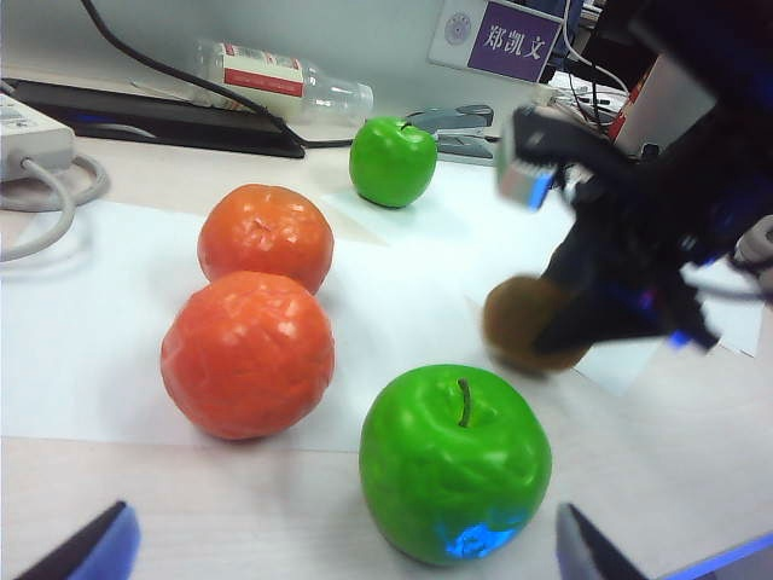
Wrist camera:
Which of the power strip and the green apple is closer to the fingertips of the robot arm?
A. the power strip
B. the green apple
B.
